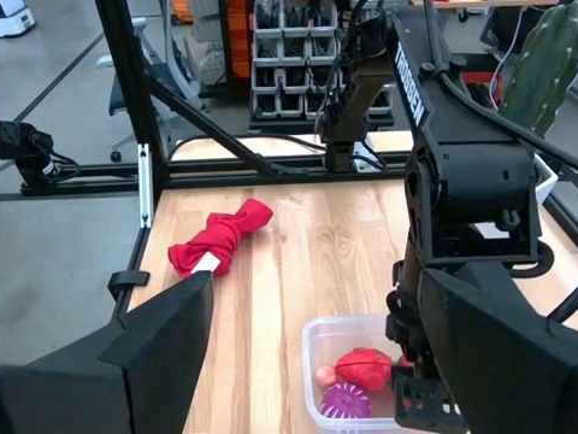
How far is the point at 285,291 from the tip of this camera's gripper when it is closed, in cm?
49.0

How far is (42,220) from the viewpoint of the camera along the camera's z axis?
1.93 metres

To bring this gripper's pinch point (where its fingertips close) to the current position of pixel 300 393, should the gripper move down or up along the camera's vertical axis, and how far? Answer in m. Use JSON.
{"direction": "down", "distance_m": 0.197}

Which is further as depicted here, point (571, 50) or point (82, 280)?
point (82, 280)

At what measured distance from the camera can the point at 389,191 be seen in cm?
77.2

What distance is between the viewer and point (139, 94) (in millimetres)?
642

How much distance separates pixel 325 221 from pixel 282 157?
7.78 inches

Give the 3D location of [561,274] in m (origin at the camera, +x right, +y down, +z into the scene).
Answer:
(0.423, 0.089, 0.611)

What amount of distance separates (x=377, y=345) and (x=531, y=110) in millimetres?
357

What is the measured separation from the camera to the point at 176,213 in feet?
2.38

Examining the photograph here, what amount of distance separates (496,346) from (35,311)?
1822 millimetres

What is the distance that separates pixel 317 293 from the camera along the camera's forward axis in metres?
0.59

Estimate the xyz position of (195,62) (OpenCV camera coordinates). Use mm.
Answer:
(-670, -1107, 2758)

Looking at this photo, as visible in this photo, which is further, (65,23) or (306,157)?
(65,23)

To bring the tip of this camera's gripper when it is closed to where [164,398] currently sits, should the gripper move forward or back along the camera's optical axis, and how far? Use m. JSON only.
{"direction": "back", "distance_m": 0.037}

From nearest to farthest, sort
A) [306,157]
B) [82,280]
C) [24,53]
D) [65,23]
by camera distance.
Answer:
1. [306,157]
2. [82,280]
3. [24,53]
4. [65,23]

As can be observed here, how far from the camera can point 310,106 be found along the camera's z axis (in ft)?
7.84

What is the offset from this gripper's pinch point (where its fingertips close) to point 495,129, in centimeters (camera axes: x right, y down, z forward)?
(13.3, -7.8, 15.8)

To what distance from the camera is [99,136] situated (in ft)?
8.25

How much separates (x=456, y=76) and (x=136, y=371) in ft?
1.07

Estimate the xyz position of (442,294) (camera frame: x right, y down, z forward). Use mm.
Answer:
(36, 18, 92)

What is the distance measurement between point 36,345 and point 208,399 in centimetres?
128.6

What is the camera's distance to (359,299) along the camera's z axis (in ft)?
1.90

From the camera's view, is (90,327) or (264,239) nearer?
(264,239)

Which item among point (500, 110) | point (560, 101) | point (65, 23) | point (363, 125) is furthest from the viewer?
point (65, 23)

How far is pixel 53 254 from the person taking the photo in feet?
5.71

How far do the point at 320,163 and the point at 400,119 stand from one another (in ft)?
5.83
